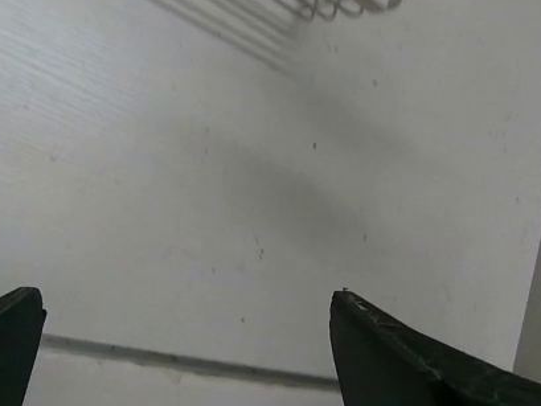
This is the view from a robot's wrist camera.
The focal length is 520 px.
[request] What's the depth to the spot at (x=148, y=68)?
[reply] 43.2 cm
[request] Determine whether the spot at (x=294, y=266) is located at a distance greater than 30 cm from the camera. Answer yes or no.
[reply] yes
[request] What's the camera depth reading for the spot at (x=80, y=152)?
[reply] 39.5 cm
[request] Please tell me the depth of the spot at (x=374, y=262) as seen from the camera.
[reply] 62.4 cm
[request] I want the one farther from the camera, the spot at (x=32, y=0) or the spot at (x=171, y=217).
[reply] the spot at (x=171, y=217)
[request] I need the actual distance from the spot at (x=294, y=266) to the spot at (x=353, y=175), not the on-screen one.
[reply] 12.8 cm
